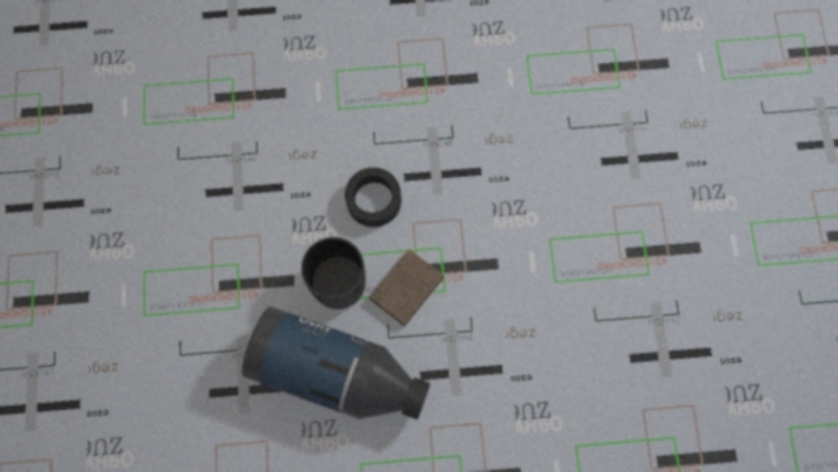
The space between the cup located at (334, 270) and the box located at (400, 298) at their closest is 0.6 cm.
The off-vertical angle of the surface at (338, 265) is 89 deg.
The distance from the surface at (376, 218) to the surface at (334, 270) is 5.5 cm.
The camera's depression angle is 74 deg.
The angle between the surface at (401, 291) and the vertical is 90 deg.
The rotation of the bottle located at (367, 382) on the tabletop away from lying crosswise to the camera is 20 deg.
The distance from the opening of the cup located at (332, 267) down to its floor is 4.9 cm.
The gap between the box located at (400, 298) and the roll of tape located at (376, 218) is 3.0 cm.
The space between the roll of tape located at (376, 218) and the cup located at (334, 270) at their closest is 2.9 cm.
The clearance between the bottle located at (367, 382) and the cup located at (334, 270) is 1.7 cm.
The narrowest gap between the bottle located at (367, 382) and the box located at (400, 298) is 2.9 cm.
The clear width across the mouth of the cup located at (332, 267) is 4.5 cm.
